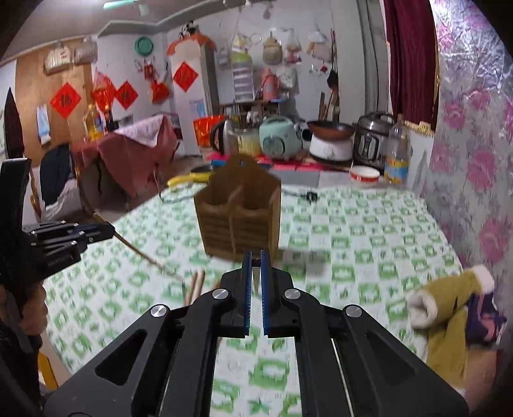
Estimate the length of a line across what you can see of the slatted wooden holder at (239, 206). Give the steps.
Real size ≈ 20.1 cm
Edges: (235, 261), (239, 155)
Size in the image = sqrt((239 - 235)^2 + (261 - 155)^2) = 106 px
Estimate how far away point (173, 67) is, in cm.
203.3
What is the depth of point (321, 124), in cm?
94.6
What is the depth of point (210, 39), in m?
1.958
